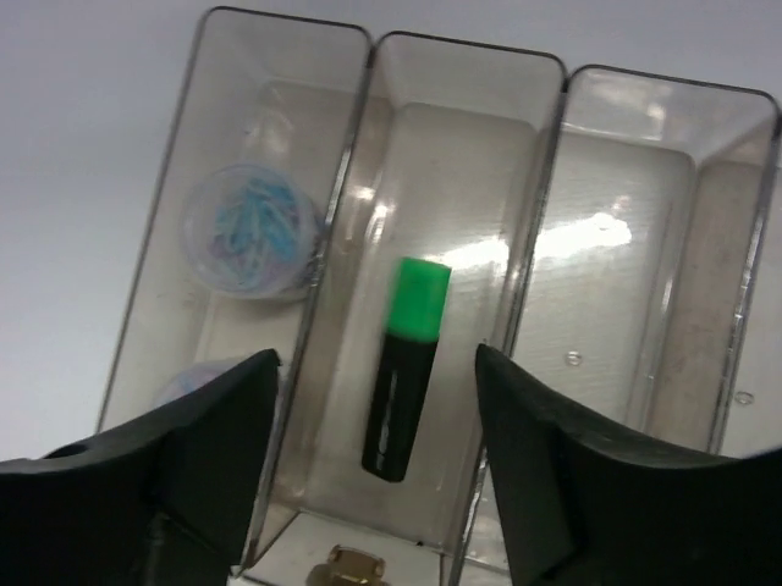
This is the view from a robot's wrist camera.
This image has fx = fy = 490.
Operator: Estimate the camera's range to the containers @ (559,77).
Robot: 19.1 cm
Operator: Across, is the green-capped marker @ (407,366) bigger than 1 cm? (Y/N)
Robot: Y
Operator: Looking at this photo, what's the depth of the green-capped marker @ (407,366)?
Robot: 22.4 cm
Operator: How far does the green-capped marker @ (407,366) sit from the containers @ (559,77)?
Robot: 13.8 cm
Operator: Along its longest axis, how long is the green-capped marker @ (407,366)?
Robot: 10.1 cm
